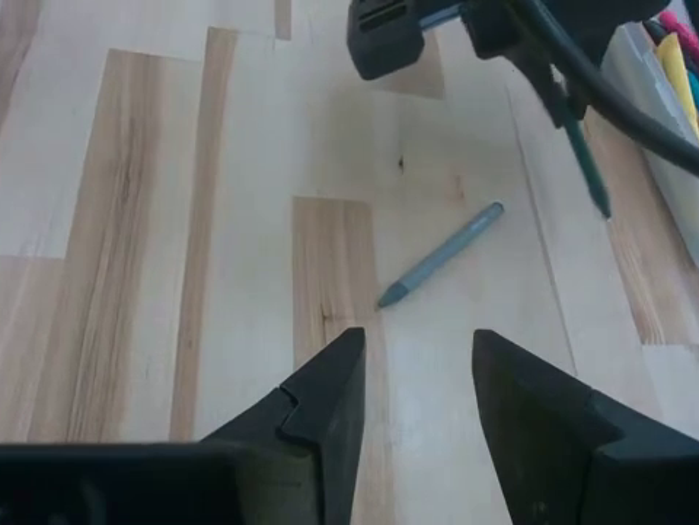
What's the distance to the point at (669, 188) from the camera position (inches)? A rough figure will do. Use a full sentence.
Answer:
Seen from the camera, the point at (669, 188) lies at a depth of 11 inches.
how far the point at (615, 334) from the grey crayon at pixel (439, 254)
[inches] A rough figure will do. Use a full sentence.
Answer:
The grey crayon at pixel (439, 254) lies at a distance from the point at (615, 334) of about 4 inches.
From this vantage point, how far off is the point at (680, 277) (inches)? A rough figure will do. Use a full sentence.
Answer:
The z-distance from the camera to the point at (680, 277) is 10 inches.
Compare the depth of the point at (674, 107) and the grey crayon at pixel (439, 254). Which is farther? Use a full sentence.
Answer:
Of the point at (674, 107) and the grey crayon at pixel (439, 254), the one farther from the camera is the point at (674, 107).
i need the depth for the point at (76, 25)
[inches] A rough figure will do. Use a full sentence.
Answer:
The distance from the camera to the point at (76, 25) is 9 inches.
